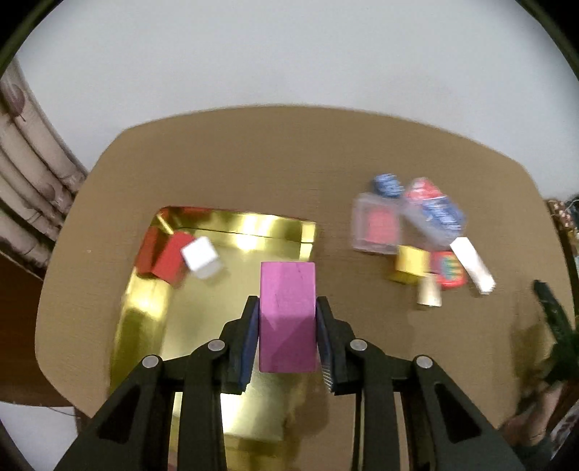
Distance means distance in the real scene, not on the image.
Going straight from the point at column 392, row 365 to the point at column 404, row 99 covers 472mm.
The point at column 342, row 139 is farther from the camera than the point at column 359, row 332 by 112mm.
Along the camera's viewing axis, the point at column 392, row 365 is 65mm out.
The distance from the camera to the point at column 404, row 99 is 330mm.
Measured from the camera, the point at column 167, row 190 is 284mm away.
Relative to the camera, the point at column 317, row 265 sits at a depth of 235mm.
The Euclidean distance from the point at column 317, row 265 to the point at column 342, row 139 measures 212mm.
